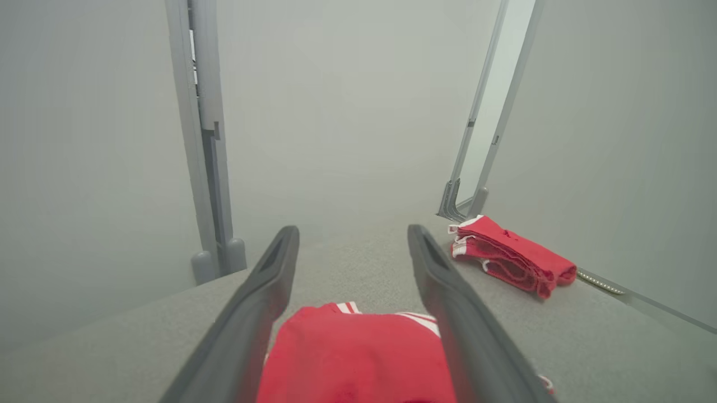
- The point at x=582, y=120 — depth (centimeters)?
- 81.7cm
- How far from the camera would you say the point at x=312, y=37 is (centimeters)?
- 55.9cm
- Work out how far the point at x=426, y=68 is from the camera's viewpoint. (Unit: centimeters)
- 84.2cm
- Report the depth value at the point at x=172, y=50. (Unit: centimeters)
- 40.9cm
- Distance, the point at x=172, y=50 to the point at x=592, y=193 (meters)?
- 1.108m
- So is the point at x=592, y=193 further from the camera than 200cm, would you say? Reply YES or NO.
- NO
